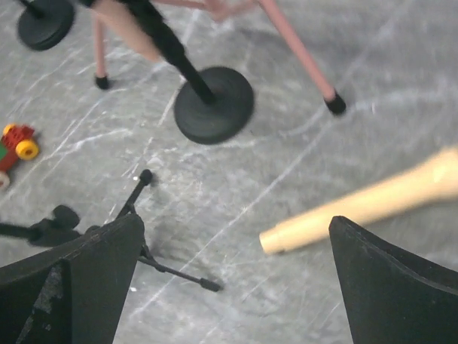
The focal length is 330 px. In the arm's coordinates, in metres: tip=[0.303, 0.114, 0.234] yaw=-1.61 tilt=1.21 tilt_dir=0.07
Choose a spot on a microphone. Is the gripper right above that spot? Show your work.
Microphone: pixel (457, 173)
Spot straight below the gripper: (299, 260)
Gap right in the picture: about 0.152 m
Gap up in the picture: about 0.071 m
Picture right, in the arm's axes = (cos(yaw), sin(yaw)) = (cos(-1.61), sin(-1.61)) = (-0.039, -0.999)
Picture up, in the arm's axes = (-sin(yaw), cos(yaw)) = (0.999, -0.039)
Move = gap right * picture right + gap up * picture up = 0.152 * (-0.039, -0.999) + 0.071 * (0.999, -0.039) = (0.065, -0.155) m
New position = tip + move = (0.303, 0.114) + (0.065, -0.155) = (0.368, -0.041) m
Length of the move = sqrt(0.065^2 + (-0.155)^2) = 0.168 m
Lined up (within 0.02 m)? 0.168 >= 0.02, so no
